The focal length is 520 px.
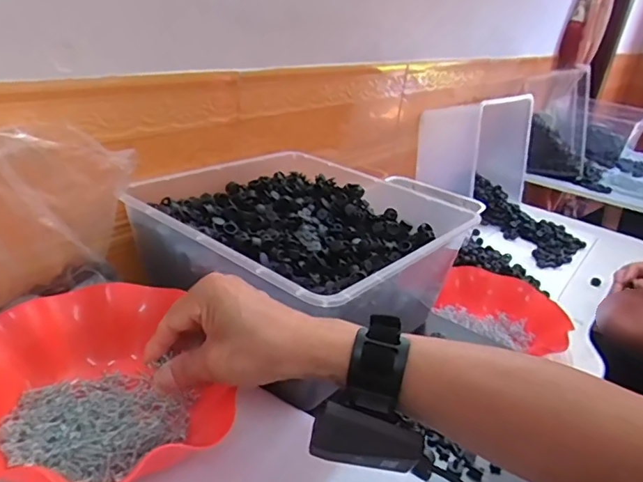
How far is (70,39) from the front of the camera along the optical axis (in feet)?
5.834

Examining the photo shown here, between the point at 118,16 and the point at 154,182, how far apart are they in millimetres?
1309

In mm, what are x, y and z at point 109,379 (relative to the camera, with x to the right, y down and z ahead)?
(-189, 124, 460)

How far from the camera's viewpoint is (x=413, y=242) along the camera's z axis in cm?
61.7

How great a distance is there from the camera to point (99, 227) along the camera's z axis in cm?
53.5

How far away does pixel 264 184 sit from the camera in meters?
0.677

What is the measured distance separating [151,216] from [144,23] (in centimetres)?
136.0

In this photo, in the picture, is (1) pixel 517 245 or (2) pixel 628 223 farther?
(2) pixel 628 223

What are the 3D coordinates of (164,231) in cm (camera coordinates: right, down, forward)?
(-15.4, -0.9, 50.6)

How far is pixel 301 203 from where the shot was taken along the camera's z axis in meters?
0.670

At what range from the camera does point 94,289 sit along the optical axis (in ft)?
1.599

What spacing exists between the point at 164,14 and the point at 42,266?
1.321 meters

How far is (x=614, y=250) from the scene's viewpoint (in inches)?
51.97

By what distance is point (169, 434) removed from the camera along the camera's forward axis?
408 mm

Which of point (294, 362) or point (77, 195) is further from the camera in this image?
point (77, 195)

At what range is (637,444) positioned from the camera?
0.303m

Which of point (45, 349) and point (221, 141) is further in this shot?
point (221, 141)

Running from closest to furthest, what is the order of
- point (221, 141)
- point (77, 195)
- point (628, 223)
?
point (77, 195) < point (221, 141) < point (628, 223)

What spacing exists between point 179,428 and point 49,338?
0.476 ft

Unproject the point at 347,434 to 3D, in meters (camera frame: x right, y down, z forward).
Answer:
(0.017, 0.125, 0.336)

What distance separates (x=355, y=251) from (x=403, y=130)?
50.1 cm

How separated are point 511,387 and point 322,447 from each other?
125 millimetres

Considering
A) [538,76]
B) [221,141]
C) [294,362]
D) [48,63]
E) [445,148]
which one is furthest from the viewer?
[48,63]
